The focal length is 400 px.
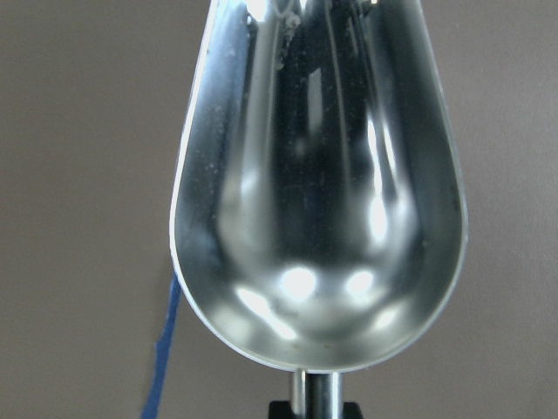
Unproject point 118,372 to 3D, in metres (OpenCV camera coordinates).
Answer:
(-0.099, 0.101, 0.247)

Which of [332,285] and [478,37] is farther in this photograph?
[478,37]

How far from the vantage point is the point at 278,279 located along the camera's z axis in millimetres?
137

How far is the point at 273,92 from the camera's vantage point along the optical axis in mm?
147

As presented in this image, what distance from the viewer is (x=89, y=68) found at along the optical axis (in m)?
0.247

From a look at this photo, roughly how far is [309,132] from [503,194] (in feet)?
0.488

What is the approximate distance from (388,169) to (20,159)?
0.740 ft

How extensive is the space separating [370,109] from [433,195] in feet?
0.128

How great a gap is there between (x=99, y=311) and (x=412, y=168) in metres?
0.204

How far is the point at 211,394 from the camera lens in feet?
0.802

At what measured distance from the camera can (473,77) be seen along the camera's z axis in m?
0.236

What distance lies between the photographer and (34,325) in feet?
0.819

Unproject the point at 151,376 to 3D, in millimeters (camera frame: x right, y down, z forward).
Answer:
(-79, 103, 246)

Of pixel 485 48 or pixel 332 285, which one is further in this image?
pixel 485 48

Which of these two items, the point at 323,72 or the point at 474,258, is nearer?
the point at 323,72

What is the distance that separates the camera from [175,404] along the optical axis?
0.806 feet

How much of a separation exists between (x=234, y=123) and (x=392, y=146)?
0.191ft

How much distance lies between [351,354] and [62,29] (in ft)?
0.827

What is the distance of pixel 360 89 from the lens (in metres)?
0.150

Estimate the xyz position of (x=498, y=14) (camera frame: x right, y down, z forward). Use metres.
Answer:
(0.127, -0.113, 0.235)

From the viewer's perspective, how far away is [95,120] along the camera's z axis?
247 millimetres
